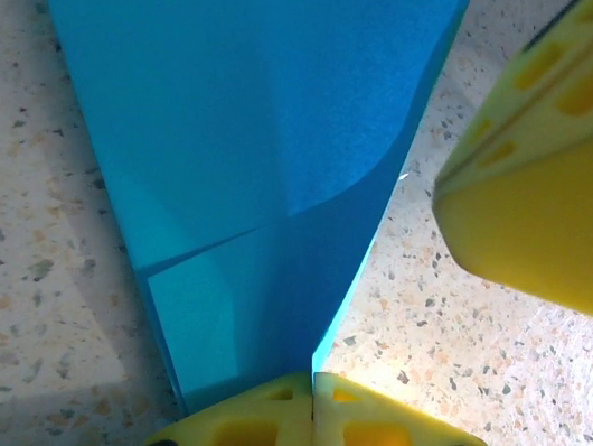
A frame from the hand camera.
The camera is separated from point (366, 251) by 11 cm.
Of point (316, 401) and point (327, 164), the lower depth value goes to point (316, 401).
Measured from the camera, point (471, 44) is 15 cm away.
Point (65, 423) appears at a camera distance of 8 cm.
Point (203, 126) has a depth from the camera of 10 cm.
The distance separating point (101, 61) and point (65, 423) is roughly 7 cm.
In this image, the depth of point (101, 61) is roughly 10 cm.
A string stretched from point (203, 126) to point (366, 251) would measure 5 cm.
